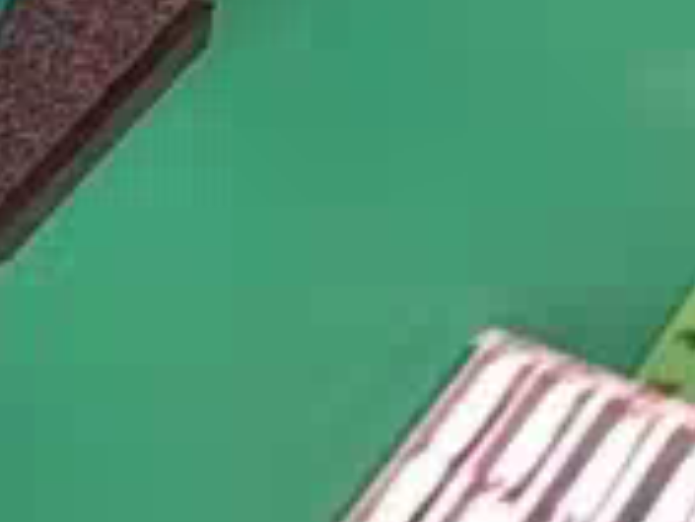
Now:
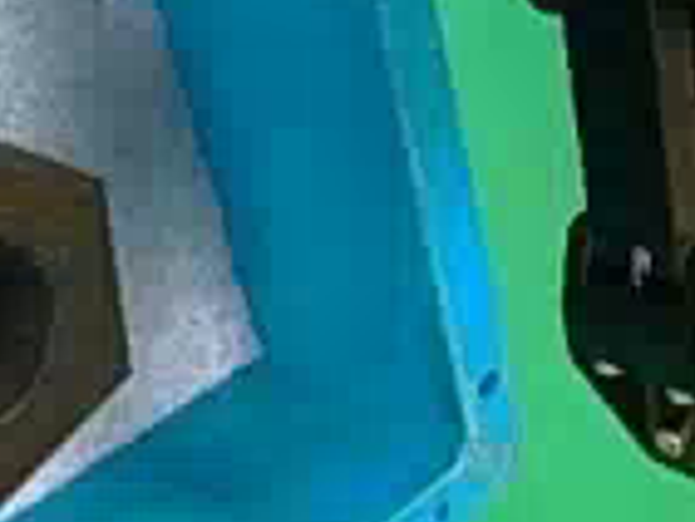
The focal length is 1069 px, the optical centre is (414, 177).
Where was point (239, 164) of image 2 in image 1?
out of view
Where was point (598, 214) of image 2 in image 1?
out of view
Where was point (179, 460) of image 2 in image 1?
out of view
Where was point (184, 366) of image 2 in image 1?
out of view
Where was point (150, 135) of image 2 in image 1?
out of view
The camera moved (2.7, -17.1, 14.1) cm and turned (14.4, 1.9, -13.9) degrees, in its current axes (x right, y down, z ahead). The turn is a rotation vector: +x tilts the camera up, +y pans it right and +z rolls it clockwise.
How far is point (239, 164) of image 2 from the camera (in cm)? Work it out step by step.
Same point in image 1: out of view, so can't triangulate
Estimated depth ≈ 31.7 cm
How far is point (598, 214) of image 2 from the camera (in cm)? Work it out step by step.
Same point in image 1: out of view, so can't triangulate
Estimated depth ≈ 16.1 cm
